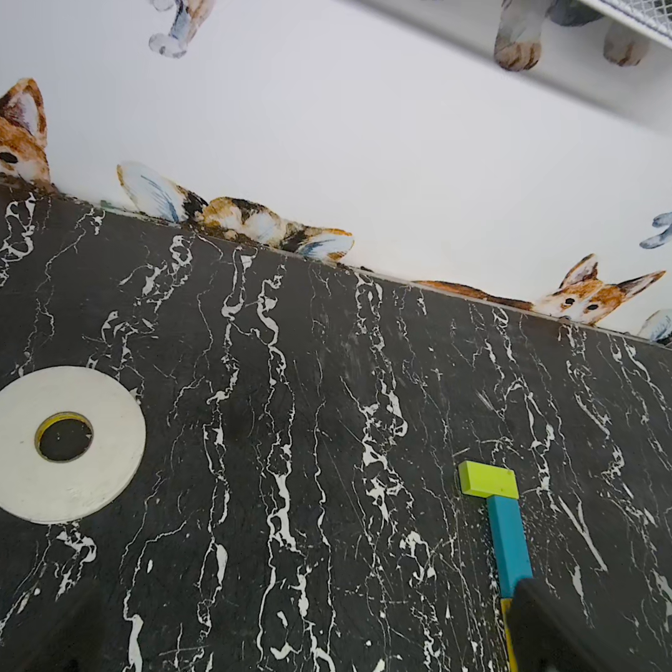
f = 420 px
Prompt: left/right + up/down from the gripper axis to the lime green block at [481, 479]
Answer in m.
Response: Right: 0.179 meters, down: 0.205 meters.

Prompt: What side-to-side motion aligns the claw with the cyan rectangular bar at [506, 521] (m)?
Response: Right: 0.197 meters.

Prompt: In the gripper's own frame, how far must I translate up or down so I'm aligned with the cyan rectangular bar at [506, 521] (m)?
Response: Down: 0.228 meters.

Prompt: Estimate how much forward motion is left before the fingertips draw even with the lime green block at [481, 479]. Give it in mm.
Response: Approximately 274 millimeters.

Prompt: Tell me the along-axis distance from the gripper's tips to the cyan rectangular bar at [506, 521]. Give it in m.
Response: Approximately 0.243 meters.

